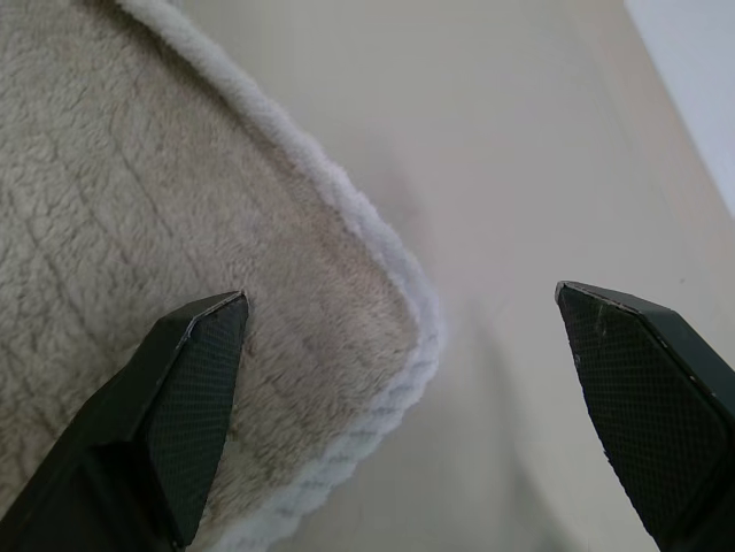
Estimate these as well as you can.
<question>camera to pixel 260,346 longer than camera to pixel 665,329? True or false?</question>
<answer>True.</answer>
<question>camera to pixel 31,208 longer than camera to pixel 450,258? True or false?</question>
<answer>False.</answer>
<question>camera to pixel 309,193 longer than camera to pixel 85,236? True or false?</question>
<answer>True.</answer>
